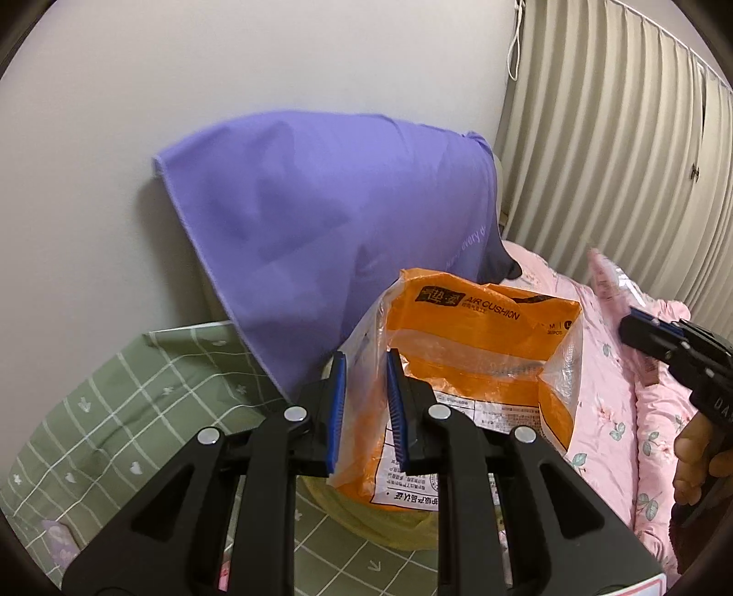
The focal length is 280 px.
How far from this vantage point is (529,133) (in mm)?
1307

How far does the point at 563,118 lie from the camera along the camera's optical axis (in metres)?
1.12

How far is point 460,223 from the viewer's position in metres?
0.58

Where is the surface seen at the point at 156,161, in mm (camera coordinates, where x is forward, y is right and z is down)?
(162, -166, -106)

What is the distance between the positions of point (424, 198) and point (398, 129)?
126 millimetres

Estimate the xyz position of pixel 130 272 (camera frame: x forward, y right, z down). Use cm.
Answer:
(20.0, -22.3, -2.1)

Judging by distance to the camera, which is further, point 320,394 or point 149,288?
point 149,288

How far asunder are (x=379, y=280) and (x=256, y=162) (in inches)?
7.16

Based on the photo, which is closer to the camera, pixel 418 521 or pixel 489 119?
pixel 418 521

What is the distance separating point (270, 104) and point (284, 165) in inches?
3.69

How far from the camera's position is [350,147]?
0.29 meters

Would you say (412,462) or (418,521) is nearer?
(412,462)

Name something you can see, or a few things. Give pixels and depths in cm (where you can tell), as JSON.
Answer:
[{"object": "green blanket", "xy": [115, 413]}, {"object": "orange bag", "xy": [477, 367], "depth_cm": 14.3}]

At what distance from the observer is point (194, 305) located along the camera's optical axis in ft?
0.94

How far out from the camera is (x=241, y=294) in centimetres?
23.6

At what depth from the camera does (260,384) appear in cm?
30.4

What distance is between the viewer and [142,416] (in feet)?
0.66

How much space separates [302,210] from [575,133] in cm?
182.1
